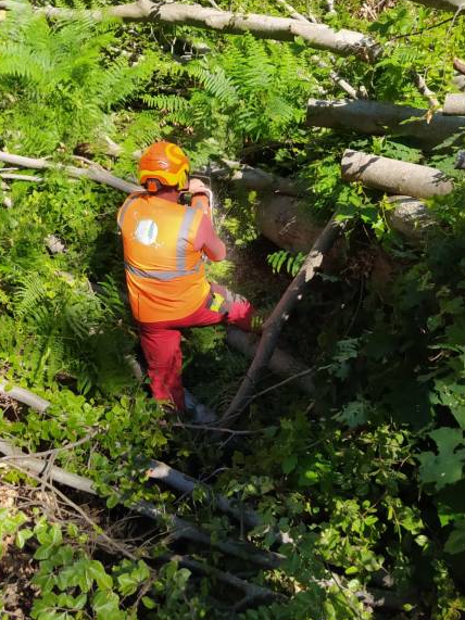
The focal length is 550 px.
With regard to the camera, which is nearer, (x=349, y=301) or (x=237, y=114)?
(x=349, y=301)

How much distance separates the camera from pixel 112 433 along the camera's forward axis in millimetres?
3400

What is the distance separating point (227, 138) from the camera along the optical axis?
202 inches

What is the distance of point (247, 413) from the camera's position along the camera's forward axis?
438cm

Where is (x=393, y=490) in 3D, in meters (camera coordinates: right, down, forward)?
(0.85, 0.95, 2.97)

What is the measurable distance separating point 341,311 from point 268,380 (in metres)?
0.87

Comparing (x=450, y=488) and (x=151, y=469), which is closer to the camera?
(x=450, y=488)

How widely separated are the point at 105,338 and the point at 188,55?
12.8 ft

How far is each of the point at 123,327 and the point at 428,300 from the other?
2.74m

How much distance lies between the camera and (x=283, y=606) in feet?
7.78

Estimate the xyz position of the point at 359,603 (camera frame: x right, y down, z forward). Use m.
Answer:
(0.62, 1.44, 2.79)

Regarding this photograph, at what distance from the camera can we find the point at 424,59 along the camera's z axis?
3.95m

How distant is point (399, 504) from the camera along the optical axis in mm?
2965

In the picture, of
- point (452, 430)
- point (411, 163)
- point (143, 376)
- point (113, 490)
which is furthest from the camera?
point (143, 376)

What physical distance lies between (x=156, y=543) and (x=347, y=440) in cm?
123

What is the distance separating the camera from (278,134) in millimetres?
4829

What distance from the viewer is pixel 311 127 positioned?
5.00 metres

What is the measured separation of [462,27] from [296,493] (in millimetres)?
3777

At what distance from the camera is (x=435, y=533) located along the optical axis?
2974mm

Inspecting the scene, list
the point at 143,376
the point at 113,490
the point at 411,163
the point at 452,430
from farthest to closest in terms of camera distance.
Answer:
the point at 143,376 > the point at 411,163 > the point at 113,490 > the point at 452,430

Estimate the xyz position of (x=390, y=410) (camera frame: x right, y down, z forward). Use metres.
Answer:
(0.85, 0.54, 3.02)

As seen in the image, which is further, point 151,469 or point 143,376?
point 143,376

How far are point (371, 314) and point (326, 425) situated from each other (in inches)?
31.7
